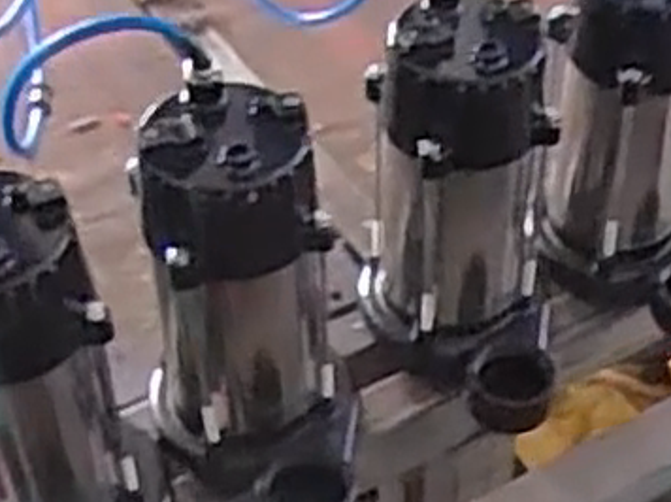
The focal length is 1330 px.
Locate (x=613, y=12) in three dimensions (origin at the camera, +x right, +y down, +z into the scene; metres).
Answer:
(0.163, -0.140, 0.774)

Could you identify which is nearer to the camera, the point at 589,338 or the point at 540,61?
the point at 540,61

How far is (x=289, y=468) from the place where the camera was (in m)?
0.771

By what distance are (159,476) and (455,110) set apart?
0.272 metres

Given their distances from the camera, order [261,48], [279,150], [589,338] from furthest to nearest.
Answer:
[261,48] > [589,338] > [279,150]

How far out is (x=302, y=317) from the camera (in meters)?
0.874

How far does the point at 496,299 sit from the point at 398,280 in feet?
0.284

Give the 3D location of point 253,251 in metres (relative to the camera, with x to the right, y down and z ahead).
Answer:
(-0.040, 0.001, 0.665)

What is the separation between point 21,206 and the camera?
63.2cm

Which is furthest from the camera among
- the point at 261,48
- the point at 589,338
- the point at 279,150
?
the point at 261,48

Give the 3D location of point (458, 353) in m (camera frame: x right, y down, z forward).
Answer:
(0.077, 0.064, 0.826)

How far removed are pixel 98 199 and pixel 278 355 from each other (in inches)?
6.82

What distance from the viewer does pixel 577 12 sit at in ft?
2.570

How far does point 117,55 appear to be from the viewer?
1.080 m

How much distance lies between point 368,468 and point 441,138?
0.222 meters

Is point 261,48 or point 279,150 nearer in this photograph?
point 279,150

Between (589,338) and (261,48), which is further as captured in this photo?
(261,48)

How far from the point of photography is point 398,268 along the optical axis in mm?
877

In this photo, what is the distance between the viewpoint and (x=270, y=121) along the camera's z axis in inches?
26.18

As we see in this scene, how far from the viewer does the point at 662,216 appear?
3.004 ft

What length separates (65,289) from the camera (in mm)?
623

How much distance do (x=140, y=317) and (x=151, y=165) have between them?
0.227 meters

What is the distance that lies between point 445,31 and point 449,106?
0.043 meters
